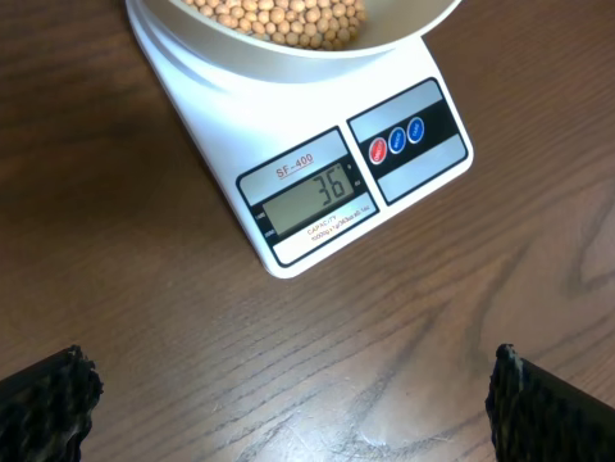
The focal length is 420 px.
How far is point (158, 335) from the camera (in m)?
0.218
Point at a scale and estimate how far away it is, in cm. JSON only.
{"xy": [328, 152], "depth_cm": 23.2}
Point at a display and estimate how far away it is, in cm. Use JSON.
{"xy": [326, 190], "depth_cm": 23.1}
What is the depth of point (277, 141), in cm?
22.3
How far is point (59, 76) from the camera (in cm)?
22.1
